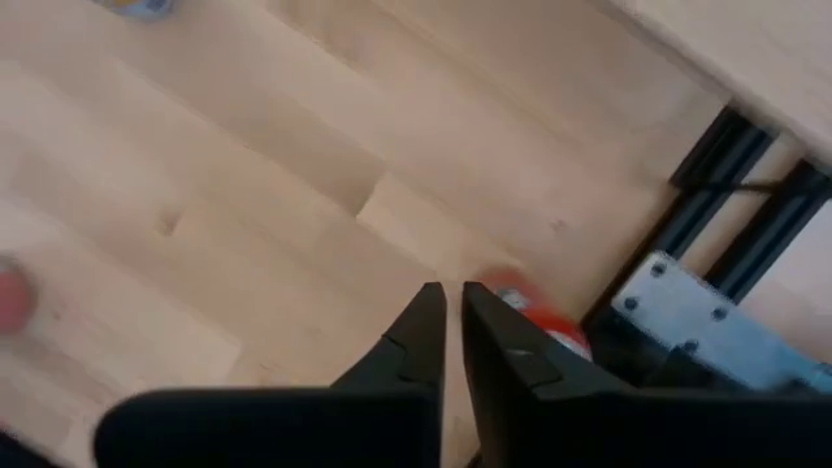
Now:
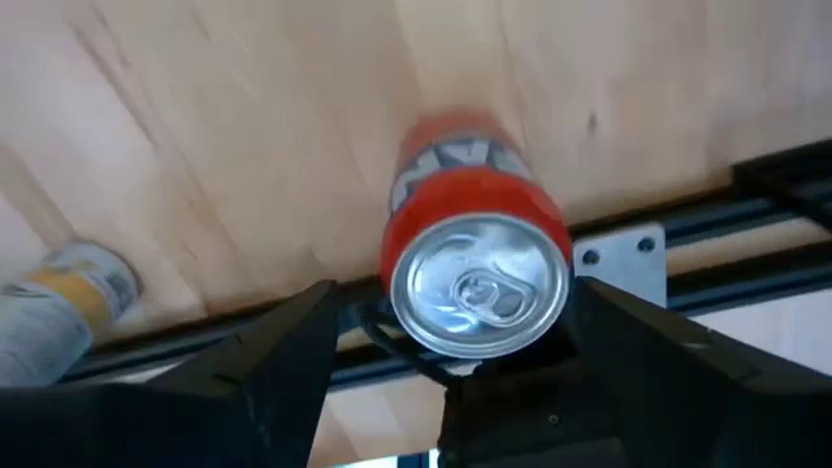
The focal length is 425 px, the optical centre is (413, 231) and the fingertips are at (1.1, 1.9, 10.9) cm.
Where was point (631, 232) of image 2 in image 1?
[642, 267]
